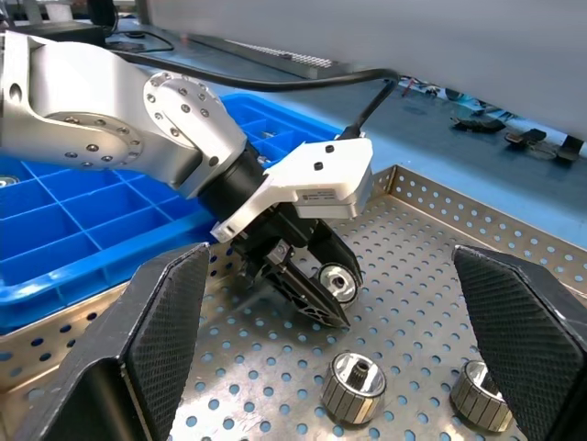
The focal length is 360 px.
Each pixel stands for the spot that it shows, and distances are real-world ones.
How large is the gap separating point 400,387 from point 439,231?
0.202 m

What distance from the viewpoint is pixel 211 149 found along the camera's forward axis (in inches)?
8.28

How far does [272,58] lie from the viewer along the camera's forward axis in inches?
38.99

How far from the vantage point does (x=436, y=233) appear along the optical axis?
0.384m

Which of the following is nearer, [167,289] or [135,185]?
[167,289]

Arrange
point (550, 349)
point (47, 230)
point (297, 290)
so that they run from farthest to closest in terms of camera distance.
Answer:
1. point (47, 230)
2. point (297, 290)
3. point (550, 349)

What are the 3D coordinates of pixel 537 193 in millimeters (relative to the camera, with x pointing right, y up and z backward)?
(350, 40, -494)

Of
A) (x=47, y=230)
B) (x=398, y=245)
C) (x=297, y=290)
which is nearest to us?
(x=297, y=290)

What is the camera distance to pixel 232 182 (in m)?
0.223

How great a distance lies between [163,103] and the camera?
199 millimetres

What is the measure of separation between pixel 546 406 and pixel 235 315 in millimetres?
225

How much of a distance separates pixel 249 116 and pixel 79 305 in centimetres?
38.2

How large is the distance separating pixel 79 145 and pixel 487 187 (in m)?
0.495

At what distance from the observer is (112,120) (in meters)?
0.177

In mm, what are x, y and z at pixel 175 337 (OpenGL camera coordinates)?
(-23, -24, -75)

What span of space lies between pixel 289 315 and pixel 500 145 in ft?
1.887

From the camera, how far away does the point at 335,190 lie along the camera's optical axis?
0.198 m

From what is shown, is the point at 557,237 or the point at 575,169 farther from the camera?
the point at 575,169

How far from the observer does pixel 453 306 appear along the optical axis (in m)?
0.301

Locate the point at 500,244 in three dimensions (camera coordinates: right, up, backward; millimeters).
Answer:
(222, -23, -371)

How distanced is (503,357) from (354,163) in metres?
0.139

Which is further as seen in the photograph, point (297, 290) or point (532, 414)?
point (297, 290)

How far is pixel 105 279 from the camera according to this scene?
0.225 meters
